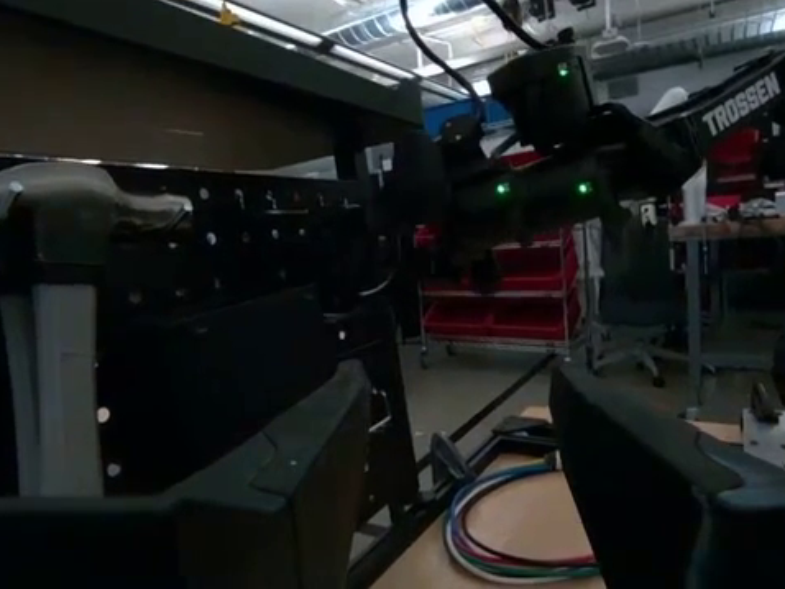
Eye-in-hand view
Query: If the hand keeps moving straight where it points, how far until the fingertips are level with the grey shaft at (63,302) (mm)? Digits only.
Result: 90
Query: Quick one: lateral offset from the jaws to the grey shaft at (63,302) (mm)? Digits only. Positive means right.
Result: -145
